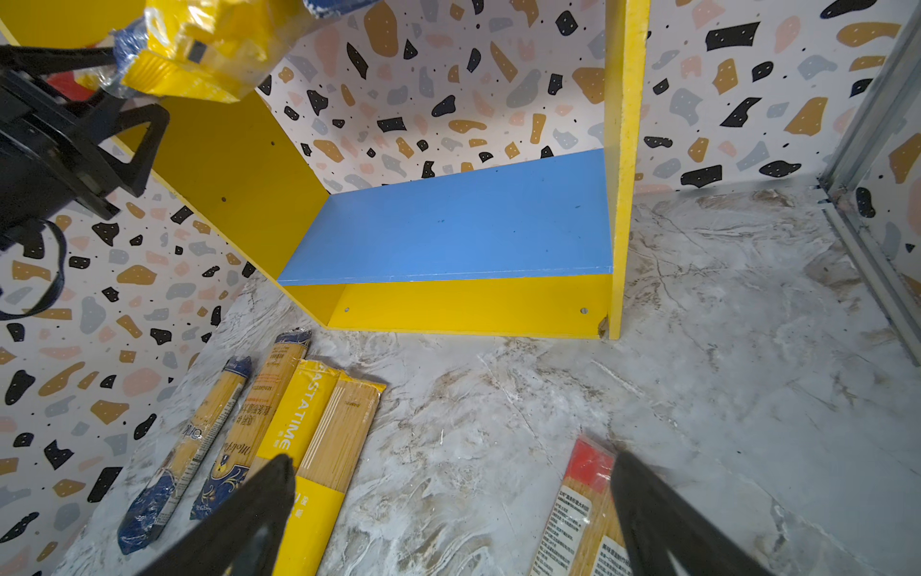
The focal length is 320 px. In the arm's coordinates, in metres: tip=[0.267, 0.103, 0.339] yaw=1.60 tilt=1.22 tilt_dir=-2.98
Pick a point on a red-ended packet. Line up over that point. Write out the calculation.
Red-ended packet: pixel (580, 548)
Where the gripper would land: (554, 555)
Gap right in the picture ~ 0.025 m
Gap up in the picture ~ 0.003 m
Picture right, in the arm's axes = (cos(yaw), sin(yaw)) = (cos(1.60), sin(1.60)) = (-0.029, 1.000)
Picture up, in the arm's axes = (-sin(yaw), cos(yaw)) = (-1.000, -0.029)
Move = gap right * picture right + gap up * picture up = 0.025 * (-0.029, 1.000) + 0.003 * (-1.000, -0.029) = (-0.004, 0.025) m
Goal = tip + move = (0.267, 0.103) + (-0.004, 0.025) = (0.263, 0.128) m
Distance to move = sqrt((-0.004)**2 + 0.025**2) = 0.025 m
Lined up before the move (within 0.02 m)? 0.025 >= 0.02, so no
